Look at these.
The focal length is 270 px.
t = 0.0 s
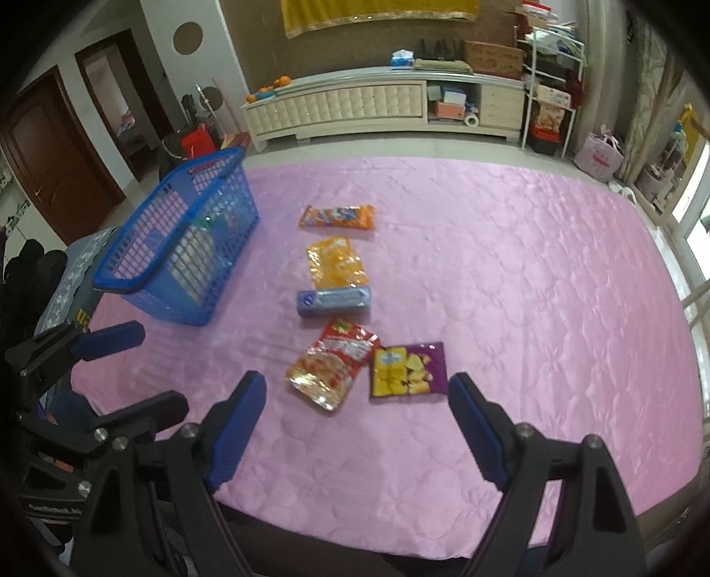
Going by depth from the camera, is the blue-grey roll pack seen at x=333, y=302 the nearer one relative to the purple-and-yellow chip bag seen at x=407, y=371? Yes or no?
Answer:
no
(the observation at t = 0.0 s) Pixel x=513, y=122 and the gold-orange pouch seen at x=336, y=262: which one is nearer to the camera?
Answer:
the gold-orange pouch seen at x=336, y=262
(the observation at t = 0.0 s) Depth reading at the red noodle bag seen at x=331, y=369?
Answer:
259 mm
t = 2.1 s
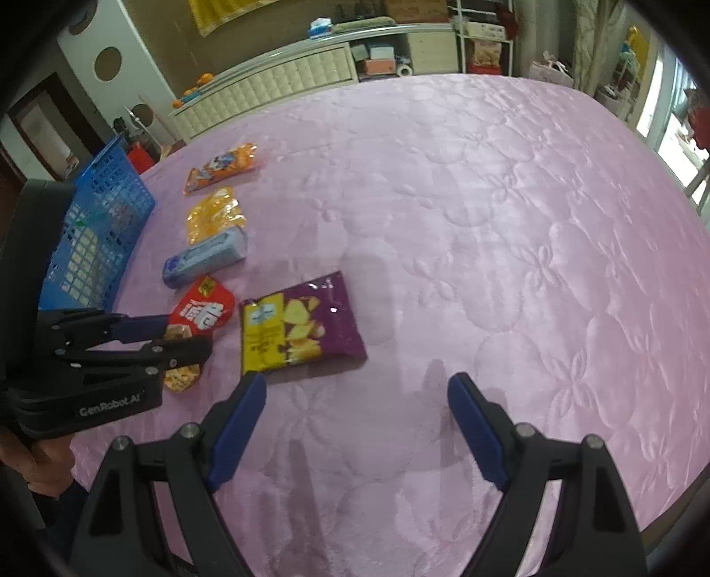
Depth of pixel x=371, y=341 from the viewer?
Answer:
149 mm
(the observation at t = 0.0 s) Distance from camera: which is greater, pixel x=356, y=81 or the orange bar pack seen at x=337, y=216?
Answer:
pixel x=356, y=81
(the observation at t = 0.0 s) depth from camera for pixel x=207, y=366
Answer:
286 mm
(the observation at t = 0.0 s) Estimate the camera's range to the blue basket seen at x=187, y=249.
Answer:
254 mm
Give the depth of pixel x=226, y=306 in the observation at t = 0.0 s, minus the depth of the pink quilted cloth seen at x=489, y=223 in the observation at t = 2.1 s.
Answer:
164 mm
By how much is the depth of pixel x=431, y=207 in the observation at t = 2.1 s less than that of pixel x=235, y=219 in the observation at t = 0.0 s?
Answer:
161 mm
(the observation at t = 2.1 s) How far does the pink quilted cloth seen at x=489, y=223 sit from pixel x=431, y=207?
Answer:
43 mm
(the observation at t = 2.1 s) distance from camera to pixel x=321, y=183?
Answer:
221 mm
